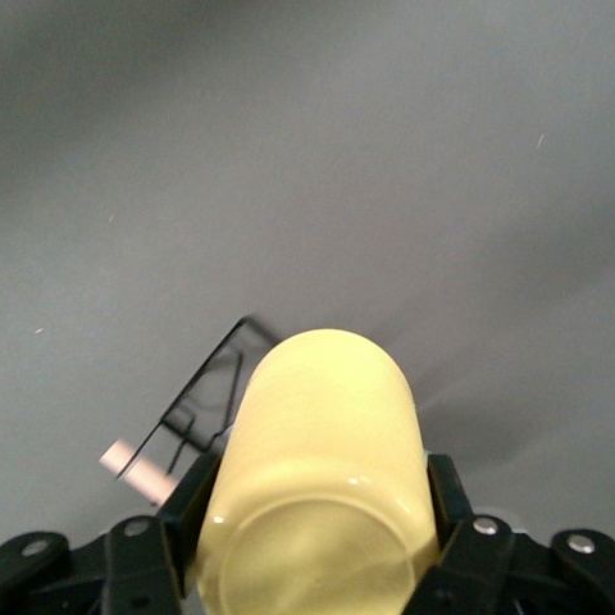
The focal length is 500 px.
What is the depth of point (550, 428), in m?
0.483
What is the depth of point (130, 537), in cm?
10.9
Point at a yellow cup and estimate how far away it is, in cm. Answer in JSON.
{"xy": [319, 528], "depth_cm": 11.7}
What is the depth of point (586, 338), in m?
0.464
